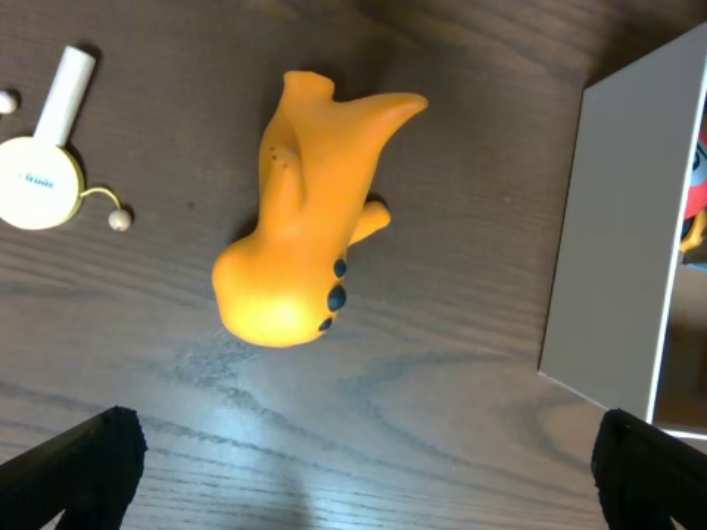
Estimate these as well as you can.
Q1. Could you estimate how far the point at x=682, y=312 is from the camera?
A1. Looks like 31.8 centimetres.

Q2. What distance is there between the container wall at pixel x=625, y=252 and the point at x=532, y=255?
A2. It comes to 7.2 centimetres.

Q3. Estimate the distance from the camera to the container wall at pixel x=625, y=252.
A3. Around 23.9 centimetres.

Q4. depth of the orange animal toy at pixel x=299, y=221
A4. Approximately 22.3 centimetres.

